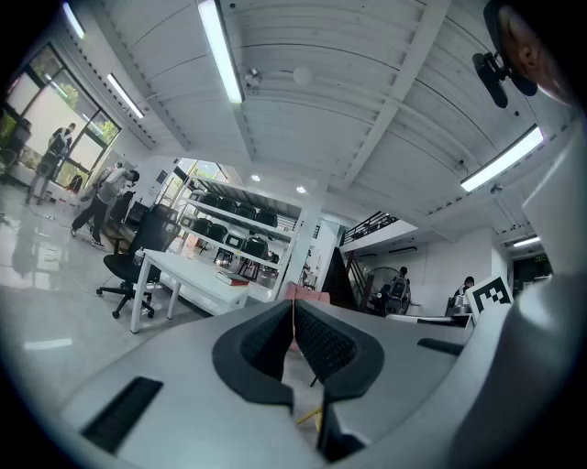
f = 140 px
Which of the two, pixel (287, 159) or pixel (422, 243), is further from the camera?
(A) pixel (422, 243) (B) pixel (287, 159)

A

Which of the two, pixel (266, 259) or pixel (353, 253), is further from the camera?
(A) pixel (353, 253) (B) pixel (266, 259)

A

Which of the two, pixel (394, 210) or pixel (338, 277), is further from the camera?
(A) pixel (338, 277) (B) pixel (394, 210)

A

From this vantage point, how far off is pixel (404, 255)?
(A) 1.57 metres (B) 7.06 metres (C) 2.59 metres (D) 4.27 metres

D

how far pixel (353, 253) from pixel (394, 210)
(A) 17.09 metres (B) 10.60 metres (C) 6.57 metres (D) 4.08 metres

D

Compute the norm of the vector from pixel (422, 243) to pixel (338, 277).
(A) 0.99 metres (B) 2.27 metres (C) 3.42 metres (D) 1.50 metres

C

